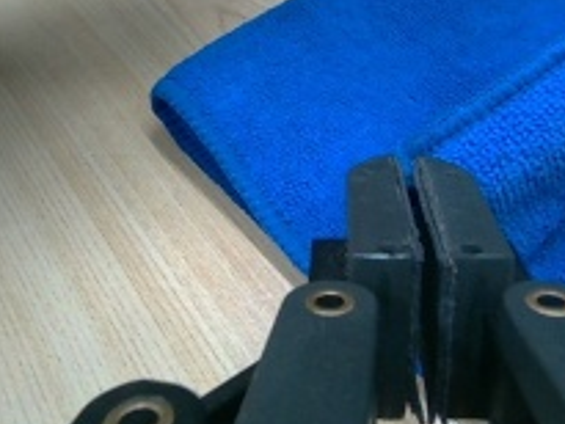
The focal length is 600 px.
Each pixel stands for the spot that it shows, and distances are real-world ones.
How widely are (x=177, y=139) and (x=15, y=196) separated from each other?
51 mm

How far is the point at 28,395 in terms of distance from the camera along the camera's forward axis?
0.502 feet

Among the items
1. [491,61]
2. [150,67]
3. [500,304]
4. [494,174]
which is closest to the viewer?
[500,304]

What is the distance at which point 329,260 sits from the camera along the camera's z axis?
0.289 ft

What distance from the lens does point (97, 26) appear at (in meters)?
0.225

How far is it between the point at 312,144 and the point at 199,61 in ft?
0.152

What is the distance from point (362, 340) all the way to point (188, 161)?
0.419ft

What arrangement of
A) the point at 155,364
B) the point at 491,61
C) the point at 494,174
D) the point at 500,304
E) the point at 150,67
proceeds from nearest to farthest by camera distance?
the point at 500,304, the point at 494,174, the point at 155,364, the point at 491,61, the point at 150,67

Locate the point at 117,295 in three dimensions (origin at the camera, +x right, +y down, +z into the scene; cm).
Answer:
(-4.2, 2.1, 16.3)

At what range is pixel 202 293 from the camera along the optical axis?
15.8cm

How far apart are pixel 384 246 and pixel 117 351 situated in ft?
0.321

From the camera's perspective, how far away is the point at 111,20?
8.89 inches

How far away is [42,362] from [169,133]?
0.235ft

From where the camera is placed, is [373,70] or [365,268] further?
[373,70]

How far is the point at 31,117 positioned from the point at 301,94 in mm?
93

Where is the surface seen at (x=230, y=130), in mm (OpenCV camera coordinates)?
(-14, -23, 169)

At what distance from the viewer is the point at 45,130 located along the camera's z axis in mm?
200

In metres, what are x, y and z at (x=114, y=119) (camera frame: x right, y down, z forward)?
(-0.053, -0.030, 0.198)

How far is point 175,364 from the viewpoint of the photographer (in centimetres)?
15.0

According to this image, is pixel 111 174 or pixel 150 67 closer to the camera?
pixel 111 174

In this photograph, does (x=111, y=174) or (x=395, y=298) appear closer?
(x=395, y=298)

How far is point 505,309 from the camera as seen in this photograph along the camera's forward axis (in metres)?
0.066

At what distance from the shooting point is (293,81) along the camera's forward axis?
0.581 ft
